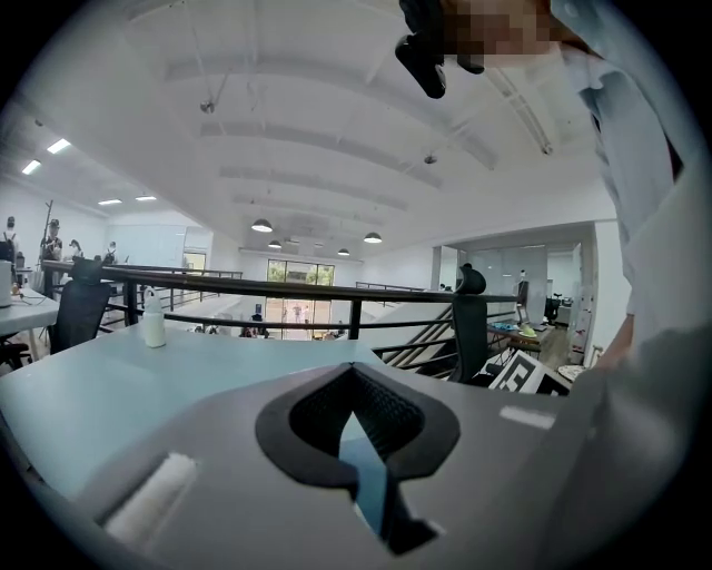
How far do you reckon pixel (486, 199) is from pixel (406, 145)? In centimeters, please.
About 213 centimetres apart.
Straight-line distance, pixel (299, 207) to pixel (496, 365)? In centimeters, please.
Just about 573 centimetres.
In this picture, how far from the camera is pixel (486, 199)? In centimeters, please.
Depth: 293 centimetres.
